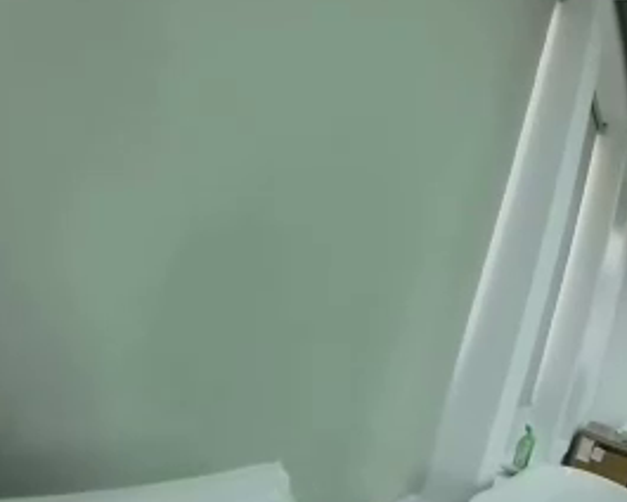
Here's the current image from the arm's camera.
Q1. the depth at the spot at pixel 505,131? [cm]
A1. 109.7 cm

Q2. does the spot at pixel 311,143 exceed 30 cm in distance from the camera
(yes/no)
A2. Yes

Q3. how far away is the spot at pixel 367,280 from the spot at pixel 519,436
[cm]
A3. 144.6 cm

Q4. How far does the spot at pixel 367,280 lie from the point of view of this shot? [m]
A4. 0.790 m

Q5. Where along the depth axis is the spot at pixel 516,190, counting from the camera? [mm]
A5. 1127 mm

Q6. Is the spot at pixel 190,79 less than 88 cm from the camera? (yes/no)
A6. Yes

